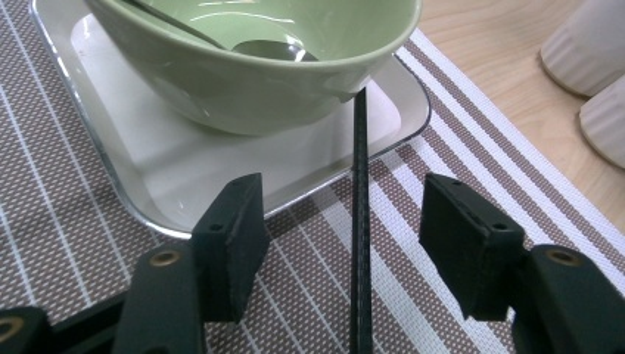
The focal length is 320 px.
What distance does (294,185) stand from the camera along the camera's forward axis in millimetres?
144

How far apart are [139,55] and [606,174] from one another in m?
0.271

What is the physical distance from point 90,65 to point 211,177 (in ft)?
0.261

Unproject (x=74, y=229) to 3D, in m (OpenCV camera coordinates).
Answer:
(-0.085, 0.019, 0.113)

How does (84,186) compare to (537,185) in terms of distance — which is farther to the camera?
(537,185)

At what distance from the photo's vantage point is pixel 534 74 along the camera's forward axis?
246 millimetres

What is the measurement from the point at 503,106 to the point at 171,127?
0.680ft

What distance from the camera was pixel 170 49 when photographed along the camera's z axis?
3.19 inches

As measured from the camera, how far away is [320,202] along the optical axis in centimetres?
14.4

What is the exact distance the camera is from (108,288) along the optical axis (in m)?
0.107

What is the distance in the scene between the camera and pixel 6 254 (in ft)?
0.345

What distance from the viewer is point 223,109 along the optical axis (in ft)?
0.340

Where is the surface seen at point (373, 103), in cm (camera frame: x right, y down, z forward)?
(3.4, -4.1, 18.0)

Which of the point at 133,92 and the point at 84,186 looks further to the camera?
the point at 133,92

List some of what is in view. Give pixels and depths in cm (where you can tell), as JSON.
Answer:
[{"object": "striped mat", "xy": [80, 251], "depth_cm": 11.1}, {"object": "white tray", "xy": [139, 177], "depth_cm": 12.7}, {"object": "green bowl", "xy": [252, 81], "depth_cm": 8.8}, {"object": "wooden bench", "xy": [488, 50], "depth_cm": 24.6}, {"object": "thin black chopstick", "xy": [361, 221], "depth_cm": 9.8}, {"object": "spoon", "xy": [258, 44]}]

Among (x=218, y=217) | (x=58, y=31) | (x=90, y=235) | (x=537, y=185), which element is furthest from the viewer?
(x=537, y=185)

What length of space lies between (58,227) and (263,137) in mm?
86

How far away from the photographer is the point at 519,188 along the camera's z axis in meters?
0.181
